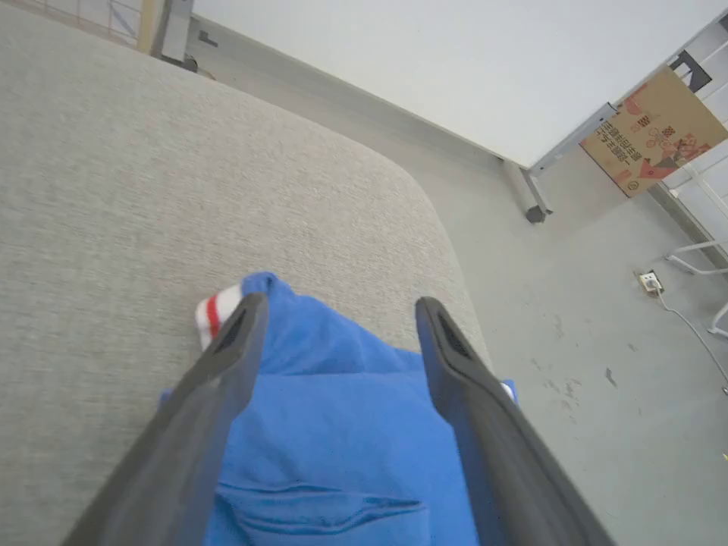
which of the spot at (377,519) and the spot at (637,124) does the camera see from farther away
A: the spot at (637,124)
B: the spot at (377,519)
A
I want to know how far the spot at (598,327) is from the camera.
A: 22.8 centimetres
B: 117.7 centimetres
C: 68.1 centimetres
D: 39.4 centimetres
B
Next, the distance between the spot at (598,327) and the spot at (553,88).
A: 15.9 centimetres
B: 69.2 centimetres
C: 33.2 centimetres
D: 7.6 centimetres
B
